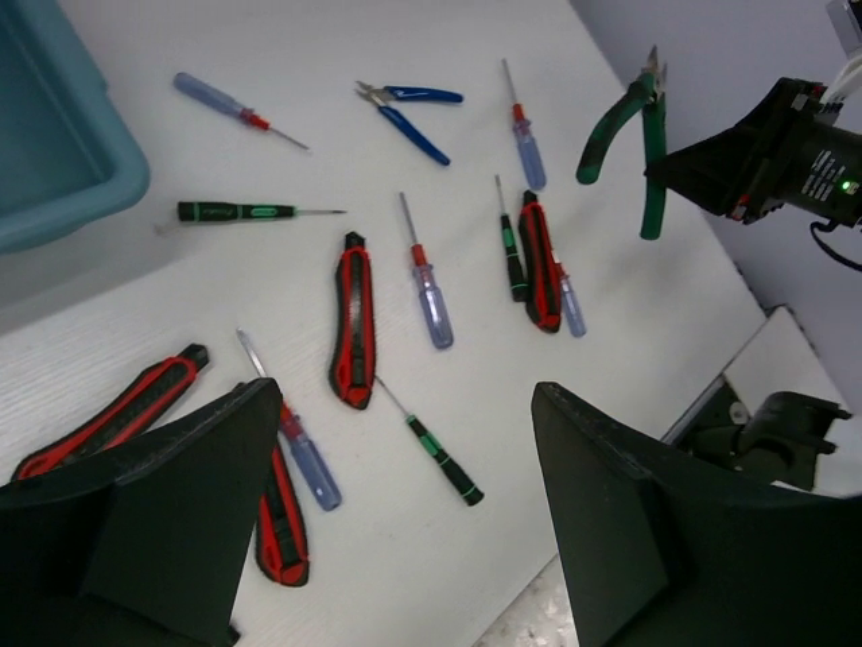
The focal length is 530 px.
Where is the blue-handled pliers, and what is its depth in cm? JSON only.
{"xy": [393, 93], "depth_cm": 54.4}
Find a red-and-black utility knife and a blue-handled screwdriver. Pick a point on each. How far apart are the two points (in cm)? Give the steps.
Red-and-black utility knife: pixel (352, 371), depth ~ 44.5 cm
Blue-handled screwdriver: pixel (321, 484), depth ~ 41.8 cm
Offset across the image ~ 9.1 cm
Depth offset = 44.5 - 41.8 = 2.7 cm
Distance = sqrt(offset across the image**2 + depth offset**2) = sqrt(9.1**2 + 2.7**2) = 9.5 cm
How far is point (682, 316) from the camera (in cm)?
65.2
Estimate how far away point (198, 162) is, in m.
0.450
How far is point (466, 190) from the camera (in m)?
0.560
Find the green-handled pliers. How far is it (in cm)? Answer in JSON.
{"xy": [644, 95], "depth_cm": 40.1}
